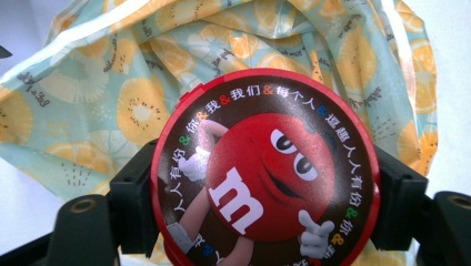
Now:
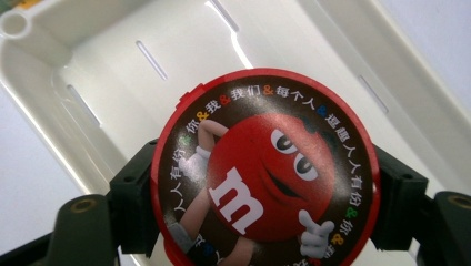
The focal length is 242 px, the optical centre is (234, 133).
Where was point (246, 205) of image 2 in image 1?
moved
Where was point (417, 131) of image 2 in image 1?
out of view
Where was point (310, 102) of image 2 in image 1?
moved
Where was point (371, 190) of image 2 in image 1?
on the gripper
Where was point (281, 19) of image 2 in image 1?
out of view
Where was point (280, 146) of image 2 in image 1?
moved
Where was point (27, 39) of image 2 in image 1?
out of view
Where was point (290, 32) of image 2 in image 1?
out of view
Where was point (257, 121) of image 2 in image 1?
moved
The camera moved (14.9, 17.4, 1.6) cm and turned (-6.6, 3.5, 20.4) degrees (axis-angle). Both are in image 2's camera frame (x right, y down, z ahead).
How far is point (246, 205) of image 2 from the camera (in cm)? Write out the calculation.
Match in image 1: it moved, so can't triangulate
Depth ≈ 5.9 cm
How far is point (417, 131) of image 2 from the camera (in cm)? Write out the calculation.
Match in image 1: out of view, so can't triangulate
Depth ≈ 18.0 cm
